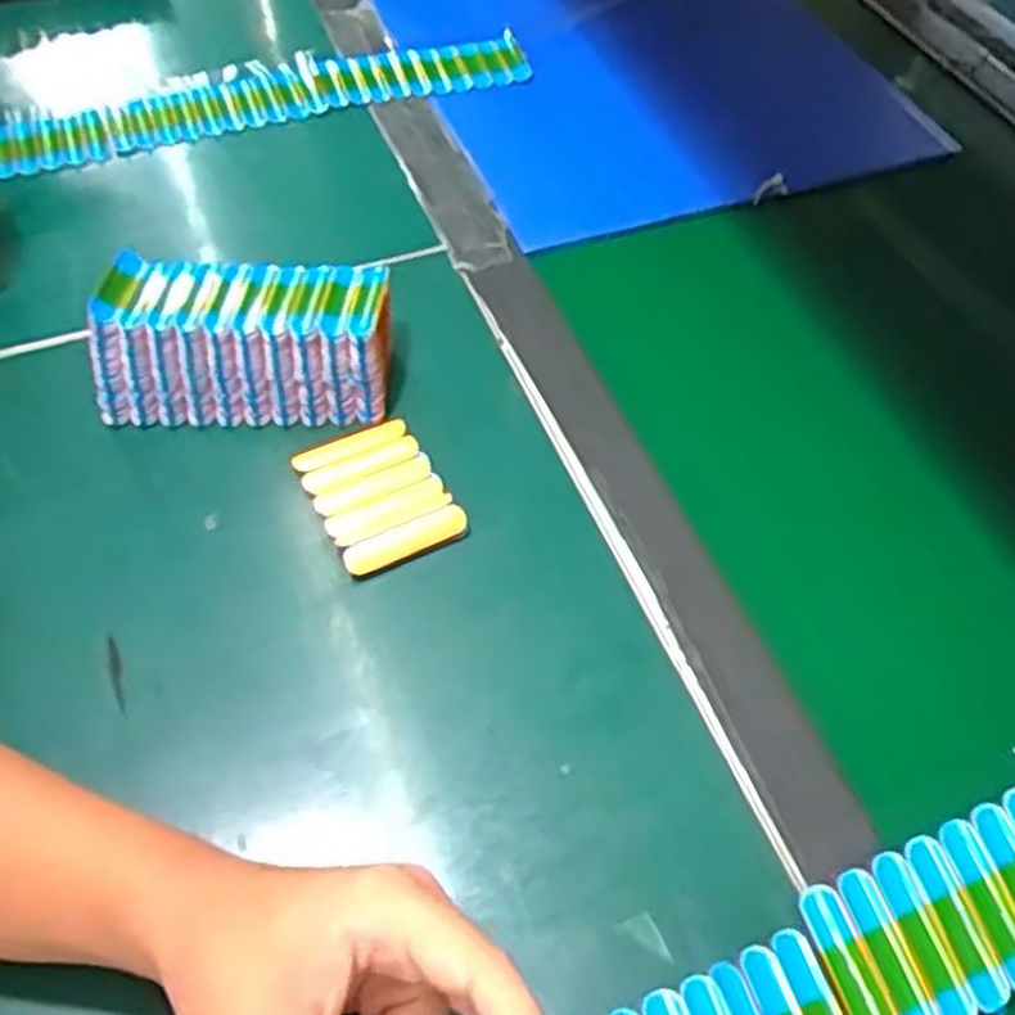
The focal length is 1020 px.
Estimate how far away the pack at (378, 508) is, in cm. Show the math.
Opposite edges: (350, 433), (414, 558)
True size ≈ 7.2 cm
Size in the image = √((414 − 350)² + (558 − 433)²) = 140 px
Distance from the camera = focal length × true size ÷ size in the image = 1020 × 7.2 ÷ 140 = 52.5 cm
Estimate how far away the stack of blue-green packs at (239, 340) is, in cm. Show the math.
Opposite edges: (88, 340), (391, 340)
True size ≈ 16.8 cm
Size in the image = 391 − 88 = 303 px
Distance from the camera = focal length × true size ÷ size in the image = 1020 × 16.8 ÷ 303 = 56.6 cm
